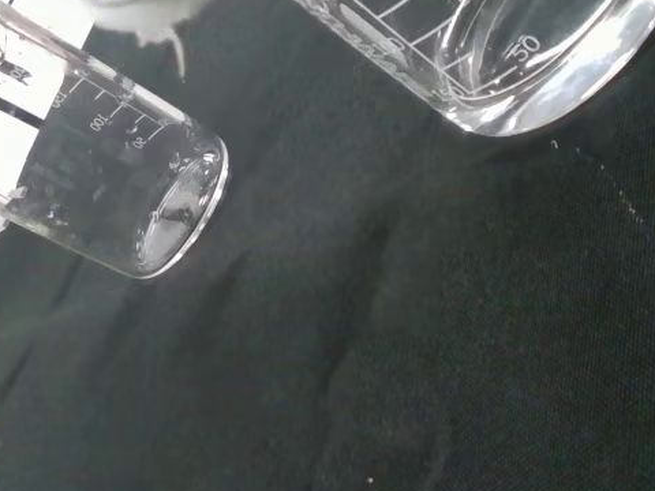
> Which is further into the scene, the surface at (255, 101) or the surface at (607, 217)?
the surface at (255, 101)
> Out of the surface at (367, 308) and the surface at (481, 398), which is closer in?
the surface at (481, 398)
> Estimate the camera's range to the surface at (285, 93). In cm, please.
approx. 29.2 cm
> Find the depth of the surface at (592, 233). In cm, please.
approx. 14.7 cm
> How far from the camera would you say the surface at (0, 22) is (cm)?
approx. 26.1 cm
> What's the distance between the surface at (481, 398) and the surface at (607, 217) (cm)?
approx. 3.9 cm
> Checking: how far is the surface at (255, 101) from the surface at (0, 22) (cm)?
approx. 9.1 cm
